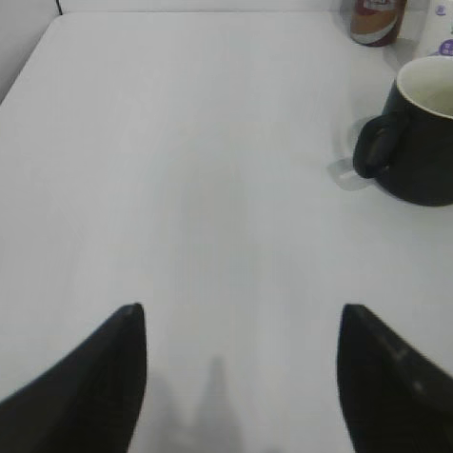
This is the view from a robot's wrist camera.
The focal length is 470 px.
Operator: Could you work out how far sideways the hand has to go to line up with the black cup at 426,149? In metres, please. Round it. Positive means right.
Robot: 0.14
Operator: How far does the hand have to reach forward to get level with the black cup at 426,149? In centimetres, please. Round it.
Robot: 24
